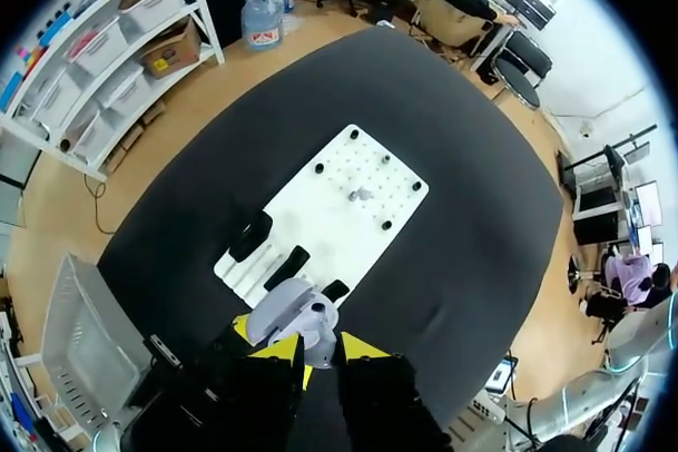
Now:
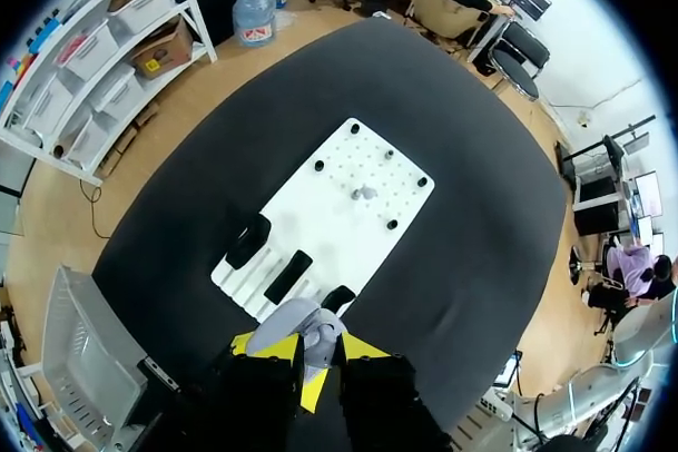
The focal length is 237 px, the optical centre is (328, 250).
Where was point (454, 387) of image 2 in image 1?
[446, 386]
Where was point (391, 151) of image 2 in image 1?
[388, 157]
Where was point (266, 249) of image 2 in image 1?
[267, 245]
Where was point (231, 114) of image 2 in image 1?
[237, 117]
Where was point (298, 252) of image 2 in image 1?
[297, 247]
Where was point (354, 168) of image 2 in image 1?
[352, 171]
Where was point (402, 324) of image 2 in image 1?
[394, 321]
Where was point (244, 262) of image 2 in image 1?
[246, 256]
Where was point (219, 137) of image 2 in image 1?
[226, 138]
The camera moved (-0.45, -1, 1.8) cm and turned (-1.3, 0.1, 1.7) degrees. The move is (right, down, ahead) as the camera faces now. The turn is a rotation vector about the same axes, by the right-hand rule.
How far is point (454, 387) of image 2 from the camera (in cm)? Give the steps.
Match in image 1: (446, 386)
Lens distortion: too large to triangulate
Depth by eye: about 29.5 cm
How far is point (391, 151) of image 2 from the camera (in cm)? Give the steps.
Match in image 1: (388, 157)
Lens distortion: too large to triangulate
Depth by eye: about 29.7 cm
